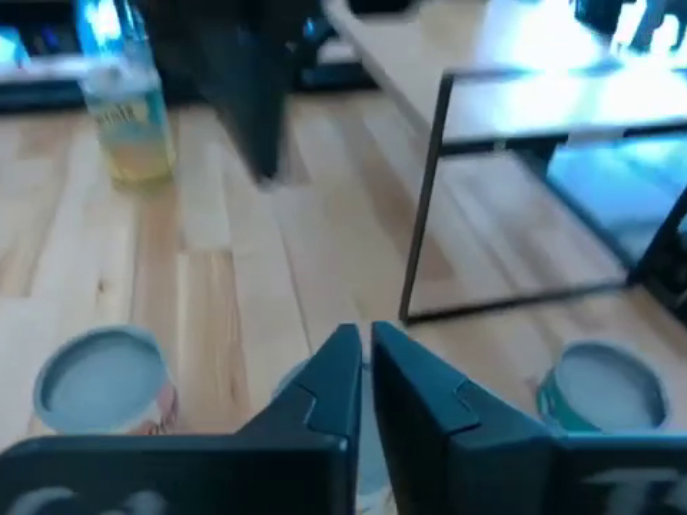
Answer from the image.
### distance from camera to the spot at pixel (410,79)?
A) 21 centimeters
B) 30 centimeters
B) 30 centimeters

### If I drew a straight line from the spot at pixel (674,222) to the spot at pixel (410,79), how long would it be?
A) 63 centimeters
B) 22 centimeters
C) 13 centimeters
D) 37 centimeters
B) 22 centimeters

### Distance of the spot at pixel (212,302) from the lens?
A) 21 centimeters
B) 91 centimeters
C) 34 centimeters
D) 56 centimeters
C) 34 centimeters

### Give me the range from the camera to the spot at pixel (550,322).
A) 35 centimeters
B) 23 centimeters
A) 35 centimeters

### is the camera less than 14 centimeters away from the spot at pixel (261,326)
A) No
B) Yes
A) No

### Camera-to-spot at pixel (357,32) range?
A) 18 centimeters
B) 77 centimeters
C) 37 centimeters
C) 37 centimeters

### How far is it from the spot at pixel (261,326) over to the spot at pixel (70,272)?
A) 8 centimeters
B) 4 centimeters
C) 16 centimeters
C) 16 centimeters

